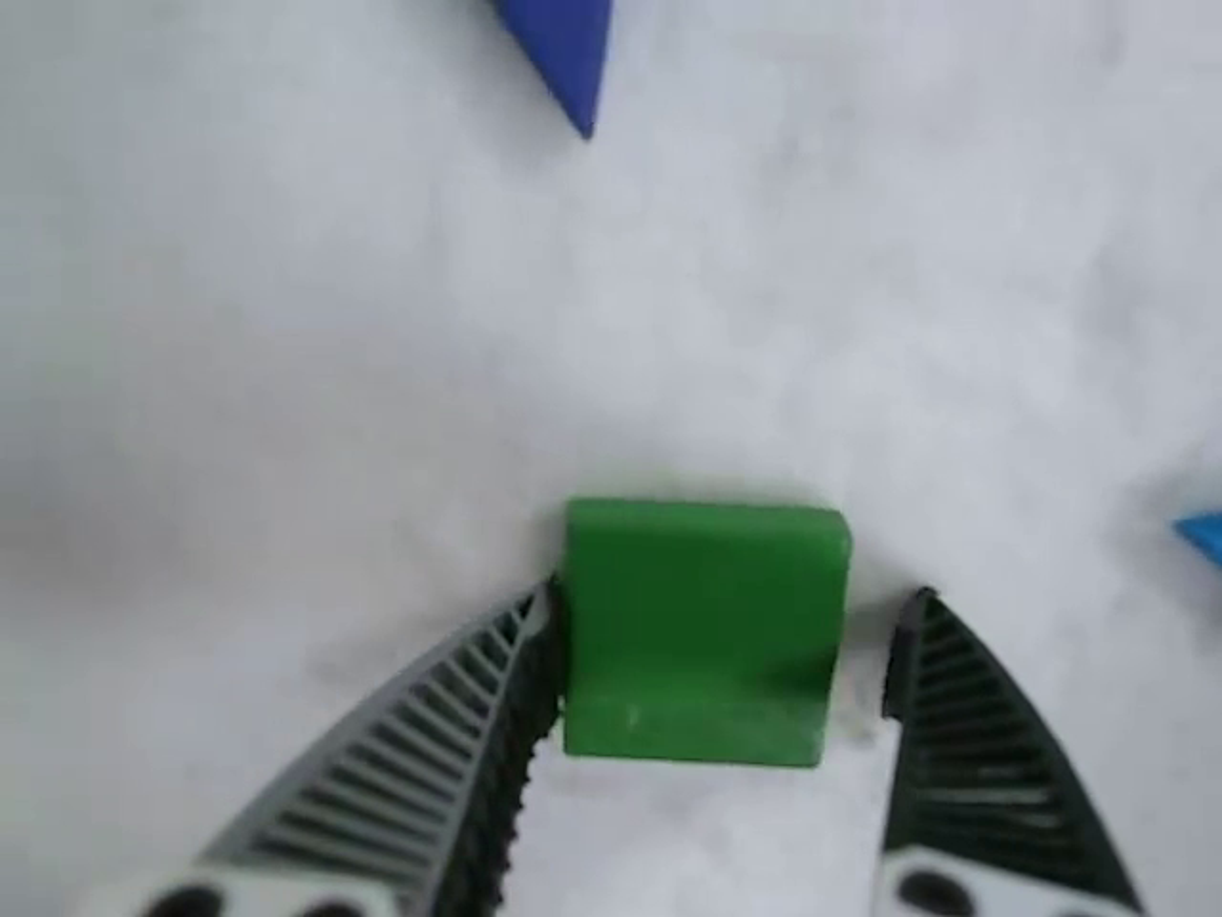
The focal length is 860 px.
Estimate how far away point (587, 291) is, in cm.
10.0
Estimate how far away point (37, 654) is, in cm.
11.7
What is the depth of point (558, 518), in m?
0.11
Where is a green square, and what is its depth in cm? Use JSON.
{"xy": [707, 610], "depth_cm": 10.5}
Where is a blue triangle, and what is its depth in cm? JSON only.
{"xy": [562, 33], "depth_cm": 8.4}
